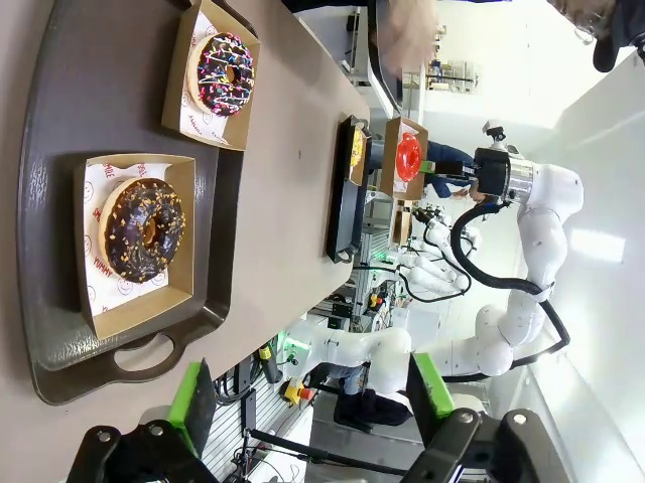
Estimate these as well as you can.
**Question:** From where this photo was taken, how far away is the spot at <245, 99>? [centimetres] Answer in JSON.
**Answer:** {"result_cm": 38.6}

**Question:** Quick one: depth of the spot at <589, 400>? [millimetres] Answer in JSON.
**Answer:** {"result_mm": 2065}

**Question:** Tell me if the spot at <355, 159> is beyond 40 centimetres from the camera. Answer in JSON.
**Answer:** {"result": true}

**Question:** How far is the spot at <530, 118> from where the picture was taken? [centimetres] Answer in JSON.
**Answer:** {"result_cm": 374.5}

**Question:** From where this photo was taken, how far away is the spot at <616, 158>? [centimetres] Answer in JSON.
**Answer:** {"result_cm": 224.5}

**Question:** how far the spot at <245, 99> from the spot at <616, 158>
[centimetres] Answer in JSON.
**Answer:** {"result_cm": 318.3}

